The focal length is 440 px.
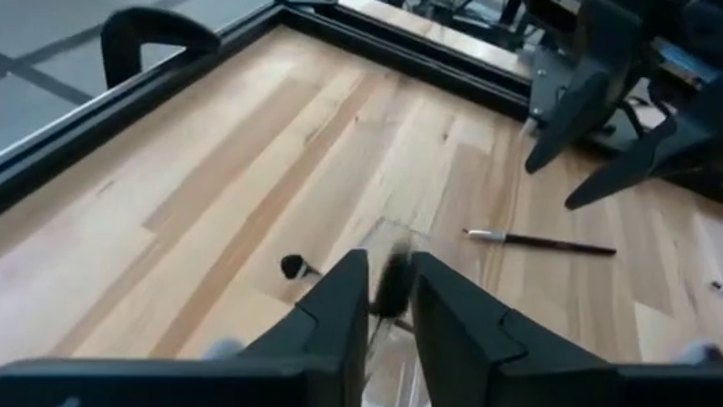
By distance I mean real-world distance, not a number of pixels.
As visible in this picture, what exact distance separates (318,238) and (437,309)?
226 millimetres

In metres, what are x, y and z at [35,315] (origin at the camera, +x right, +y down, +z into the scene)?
(-0.168, 0.058, 0.224)

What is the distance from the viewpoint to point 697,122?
174 millimetres

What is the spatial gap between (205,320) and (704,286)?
393 mm

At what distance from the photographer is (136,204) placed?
28.9cm

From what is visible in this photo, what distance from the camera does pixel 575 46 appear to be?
218 millimetres

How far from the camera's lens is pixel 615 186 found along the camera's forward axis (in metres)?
0.19

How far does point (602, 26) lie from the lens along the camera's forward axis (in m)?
0.19

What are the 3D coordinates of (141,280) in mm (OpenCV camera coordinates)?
(-127, 44, 252)

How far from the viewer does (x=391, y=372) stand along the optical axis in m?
0.25

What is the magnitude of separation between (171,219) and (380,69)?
0.998 ft

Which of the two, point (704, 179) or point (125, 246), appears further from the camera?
point (704, 179)

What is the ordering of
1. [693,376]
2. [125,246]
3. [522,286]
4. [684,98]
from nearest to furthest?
[693,376] → [684,98] → [125,246] → [522,286]

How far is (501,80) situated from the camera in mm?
522

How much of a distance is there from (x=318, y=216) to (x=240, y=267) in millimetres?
71

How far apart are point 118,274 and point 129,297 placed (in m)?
0.02

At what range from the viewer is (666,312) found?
1.099ft

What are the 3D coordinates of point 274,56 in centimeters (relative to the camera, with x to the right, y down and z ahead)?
(-9.3, -15.7, 46.5)

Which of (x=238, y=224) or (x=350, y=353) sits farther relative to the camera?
(x=238, y=224)

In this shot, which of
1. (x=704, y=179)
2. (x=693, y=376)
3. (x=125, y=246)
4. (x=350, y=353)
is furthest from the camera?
(x=704, y=179)

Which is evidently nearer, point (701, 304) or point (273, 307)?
point (273, 307)

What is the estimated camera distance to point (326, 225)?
31.5 cm

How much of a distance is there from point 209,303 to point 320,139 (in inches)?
7.16
